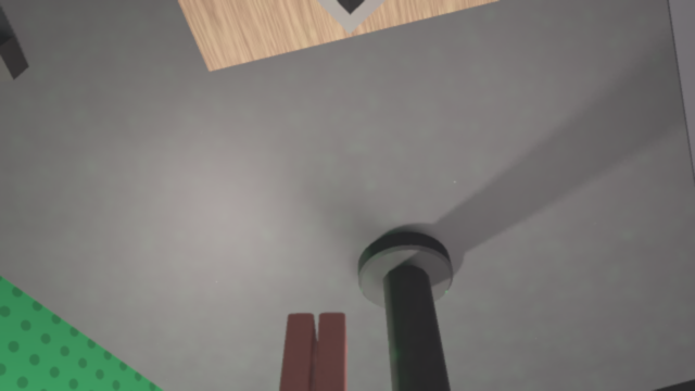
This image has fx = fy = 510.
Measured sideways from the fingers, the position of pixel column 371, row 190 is 2.7 cm to the right.
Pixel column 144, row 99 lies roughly 32.0 cm from the fingertips.
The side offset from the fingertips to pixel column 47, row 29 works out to 19.9 cm to the left.
